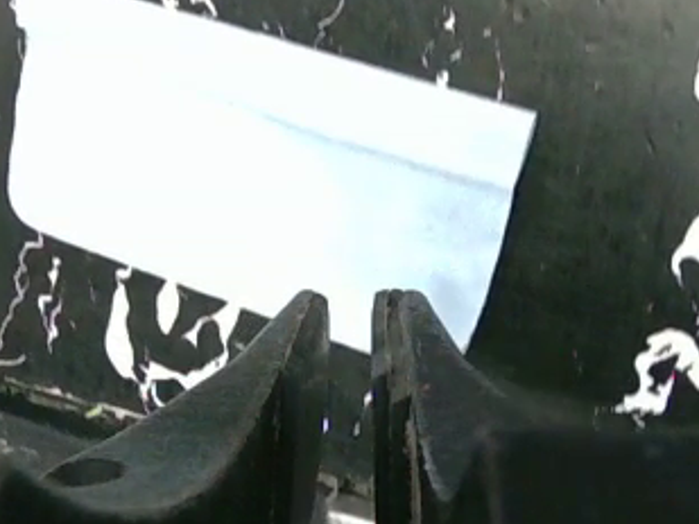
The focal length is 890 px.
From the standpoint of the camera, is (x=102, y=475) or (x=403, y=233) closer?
(x=102, y=475)

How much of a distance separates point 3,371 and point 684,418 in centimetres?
19.1

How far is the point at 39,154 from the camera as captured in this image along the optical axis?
24.4cm

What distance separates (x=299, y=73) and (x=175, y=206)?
50 millimetres

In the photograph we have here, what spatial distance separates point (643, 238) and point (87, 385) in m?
0.159

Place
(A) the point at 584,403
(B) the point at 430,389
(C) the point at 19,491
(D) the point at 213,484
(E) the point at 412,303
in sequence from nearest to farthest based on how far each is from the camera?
(C) the point at 19,491, (D) the point at 213,484, (B) the point at 430,389, (E) the point at 412,303, (A) the point at 584,403

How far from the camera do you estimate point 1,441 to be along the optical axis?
281 mm

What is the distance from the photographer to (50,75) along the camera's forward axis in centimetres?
23.6

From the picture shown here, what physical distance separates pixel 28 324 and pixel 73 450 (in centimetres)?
4.0

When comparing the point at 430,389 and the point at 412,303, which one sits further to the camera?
the point at 412,303

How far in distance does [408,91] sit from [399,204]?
1.04 inches

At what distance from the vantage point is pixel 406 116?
202mm

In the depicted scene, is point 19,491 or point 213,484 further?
point 213,484

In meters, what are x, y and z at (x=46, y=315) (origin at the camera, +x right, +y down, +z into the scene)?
(-0.086, 0.015, 0.258)

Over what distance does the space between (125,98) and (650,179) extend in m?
0.131

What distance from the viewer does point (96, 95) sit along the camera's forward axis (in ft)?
0.763

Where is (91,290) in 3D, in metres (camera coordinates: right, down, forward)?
(-0.071, 0.007, 0.250)

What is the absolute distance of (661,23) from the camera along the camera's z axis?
0.588ft

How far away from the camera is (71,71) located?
233 millimetres

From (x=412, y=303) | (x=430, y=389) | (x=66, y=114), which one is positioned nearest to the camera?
(x=430, y=389)

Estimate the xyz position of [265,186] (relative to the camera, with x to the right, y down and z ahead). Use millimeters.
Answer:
(-20, -19, 221)

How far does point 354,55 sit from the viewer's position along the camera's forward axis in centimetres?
20.6

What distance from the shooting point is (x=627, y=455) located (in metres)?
0.035
